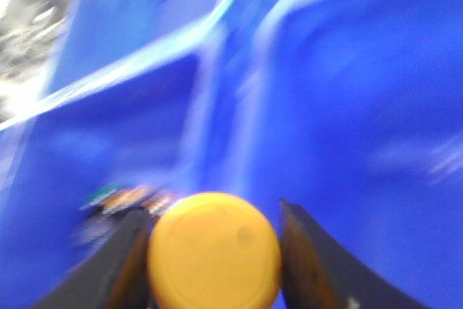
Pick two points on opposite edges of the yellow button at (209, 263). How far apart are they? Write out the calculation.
Real size: about 3.4 cm
Edges: (148, 263), (280, 263)
Apparent size = 280 - 148 = 132 px
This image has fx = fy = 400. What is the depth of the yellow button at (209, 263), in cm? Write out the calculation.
Distance = focal length * real size / apparent size = 400 * 3.4 / 132 = 10.3 cm
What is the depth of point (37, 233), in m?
0.591
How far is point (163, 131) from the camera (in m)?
0.501
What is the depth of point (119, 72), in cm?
41.3
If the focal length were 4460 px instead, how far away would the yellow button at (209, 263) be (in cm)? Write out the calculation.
Distance = focal length * real size / apparent size = 4460 * 3.4 / 132 = 114.9 cm
